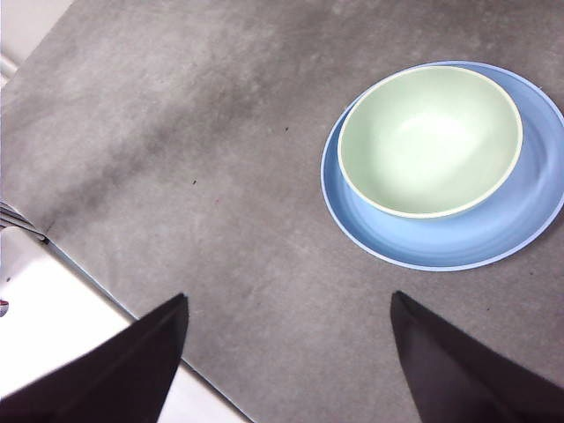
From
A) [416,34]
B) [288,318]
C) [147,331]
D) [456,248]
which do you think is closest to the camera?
[147,331]

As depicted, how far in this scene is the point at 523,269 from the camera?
1.007 feet

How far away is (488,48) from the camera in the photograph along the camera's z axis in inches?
15.54

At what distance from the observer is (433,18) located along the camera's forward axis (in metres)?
0.432

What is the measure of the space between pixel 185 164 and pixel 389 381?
1.054ft

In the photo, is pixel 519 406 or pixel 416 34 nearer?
pixel 519 406

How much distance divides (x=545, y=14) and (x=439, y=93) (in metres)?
0.147

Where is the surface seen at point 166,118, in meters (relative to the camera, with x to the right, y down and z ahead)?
(-0.160, -0.120, 0.519)

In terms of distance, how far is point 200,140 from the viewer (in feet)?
1.579

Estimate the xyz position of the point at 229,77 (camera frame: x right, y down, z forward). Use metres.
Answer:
(-0.075, -0.168, 0.506)

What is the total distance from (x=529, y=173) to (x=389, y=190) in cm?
11.4

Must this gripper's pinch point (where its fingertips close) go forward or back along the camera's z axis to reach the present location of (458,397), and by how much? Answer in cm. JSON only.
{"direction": "back", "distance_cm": 4.0}

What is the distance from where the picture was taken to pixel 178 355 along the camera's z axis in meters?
0.113

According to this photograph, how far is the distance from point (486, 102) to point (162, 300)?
1.162ft

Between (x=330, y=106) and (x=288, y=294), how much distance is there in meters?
0.209

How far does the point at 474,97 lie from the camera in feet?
1.099

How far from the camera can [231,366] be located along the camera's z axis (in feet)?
1.176

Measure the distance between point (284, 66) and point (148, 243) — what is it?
10.32 inches

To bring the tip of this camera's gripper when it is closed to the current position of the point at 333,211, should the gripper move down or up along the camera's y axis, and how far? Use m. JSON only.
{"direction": "up", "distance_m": 0.028}

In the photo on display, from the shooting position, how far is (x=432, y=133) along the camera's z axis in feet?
1.232

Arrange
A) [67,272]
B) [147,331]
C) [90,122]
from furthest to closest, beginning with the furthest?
1. [90,122]
2. [67,272]
3. [147,331]

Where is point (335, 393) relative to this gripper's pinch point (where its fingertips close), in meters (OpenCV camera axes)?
(0.036, 0.117, 0.197)

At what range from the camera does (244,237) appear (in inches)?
16.02

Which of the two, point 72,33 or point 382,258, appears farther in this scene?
point 72,33

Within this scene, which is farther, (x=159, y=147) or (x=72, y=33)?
(x=72, y=33)

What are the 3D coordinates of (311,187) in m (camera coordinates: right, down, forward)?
(0.023, -0.024, 0.404)

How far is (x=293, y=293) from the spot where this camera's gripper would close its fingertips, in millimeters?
247
